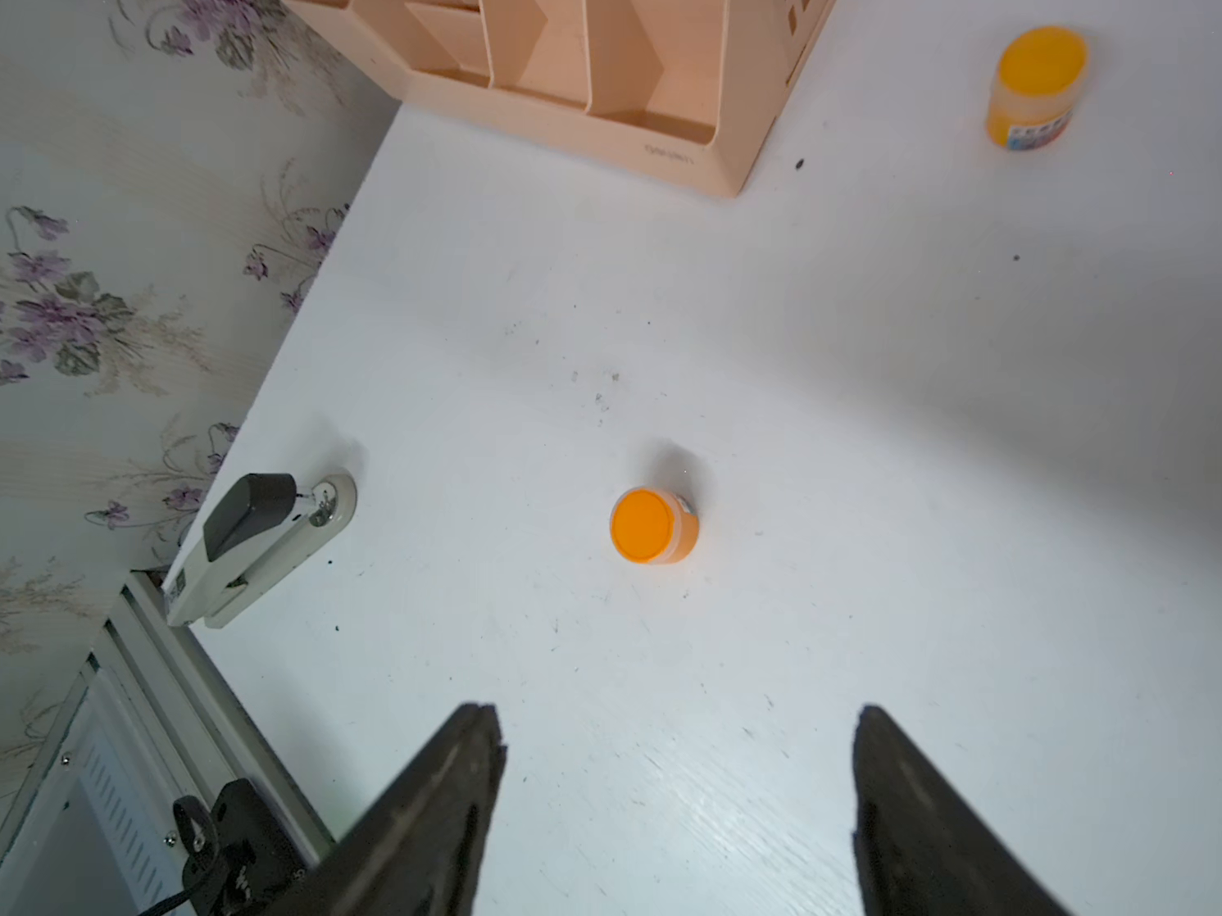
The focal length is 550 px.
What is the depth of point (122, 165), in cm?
36.4
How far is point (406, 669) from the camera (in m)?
0.328
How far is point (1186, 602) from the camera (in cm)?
20.0
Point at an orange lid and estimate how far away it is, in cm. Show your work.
Location: (645, 518)
Edges: (620, 499), (662, 551)
Size in the image = sqrt((662 - 620)^2 + (551 - 499)^2) = 67 px
Actual size ≈ 3.0 cm
Depth = focal length * actual size / size in the image = 550 * 3.0 / 67 = 24.6 cm
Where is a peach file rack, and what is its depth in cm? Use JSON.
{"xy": [623, 47], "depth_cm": 30.1}
